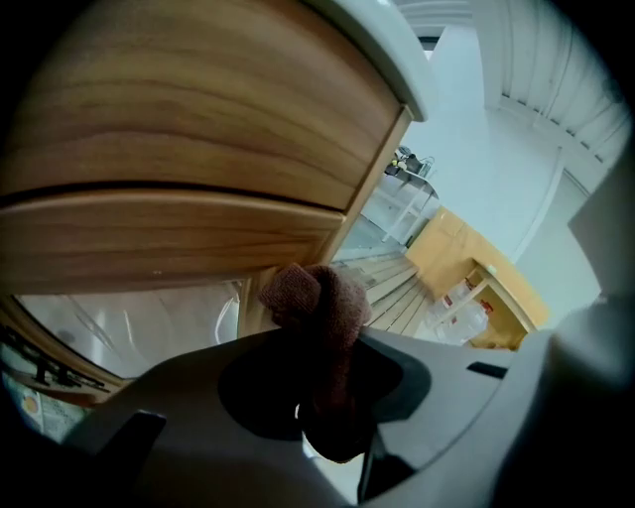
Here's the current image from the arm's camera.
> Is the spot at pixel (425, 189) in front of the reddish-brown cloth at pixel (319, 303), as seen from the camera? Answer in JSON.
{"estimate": false}
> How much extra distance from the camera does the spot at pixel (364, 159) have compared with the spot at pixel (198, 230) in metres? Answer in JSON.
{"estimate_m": 0.023}
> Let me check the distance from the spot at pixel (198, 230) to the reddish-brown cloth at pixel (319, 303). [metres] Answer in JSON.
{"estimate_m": 0.072}
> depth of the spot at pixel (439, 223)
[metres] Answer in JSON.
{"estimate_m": 1.578}
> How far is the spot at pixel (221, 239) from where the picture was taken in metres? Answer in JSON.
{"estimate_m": 0.055}
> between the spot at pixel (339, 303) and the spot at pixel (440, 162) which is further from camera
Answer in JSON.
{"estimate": "spot at pixel (440, 162)"}
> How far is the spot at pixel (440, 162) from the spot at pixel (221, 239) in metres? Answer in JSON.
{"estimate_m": 2.486}
